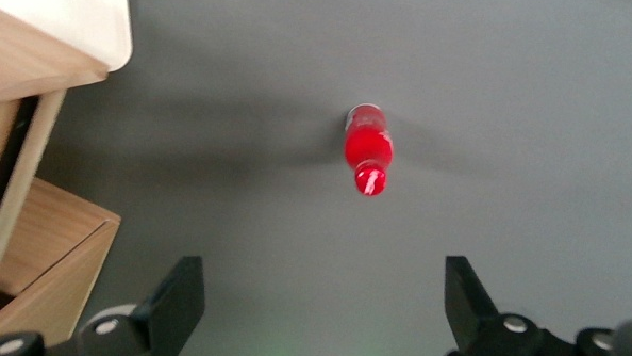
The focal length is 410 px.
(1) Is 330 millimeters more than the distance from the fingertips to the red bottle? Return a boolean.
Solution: true
